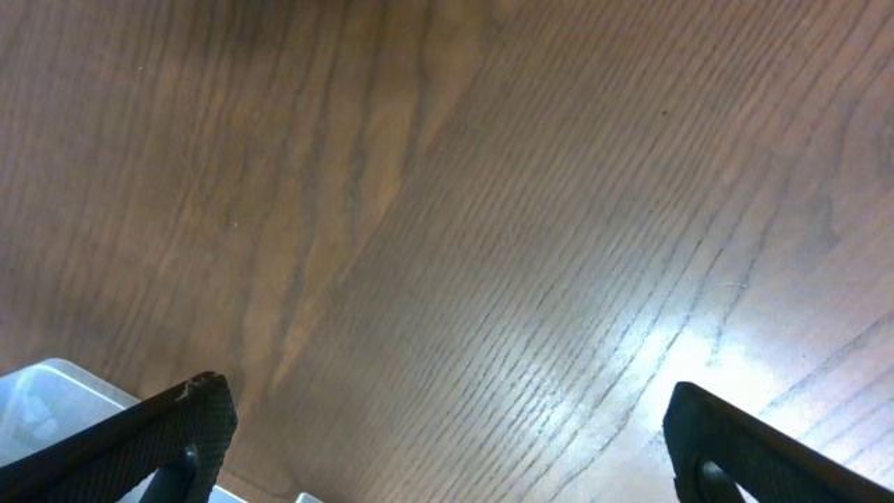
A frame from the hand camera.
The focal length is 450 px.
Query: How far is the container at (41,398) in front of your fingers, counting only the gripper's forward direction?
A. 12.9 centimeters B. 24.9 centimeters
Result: A.
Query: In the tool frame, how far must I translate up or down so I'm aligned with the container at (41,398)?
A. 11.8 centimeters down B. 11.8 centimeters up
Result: A.
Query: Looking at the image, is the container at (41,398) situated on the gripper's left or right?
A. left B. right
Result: A.
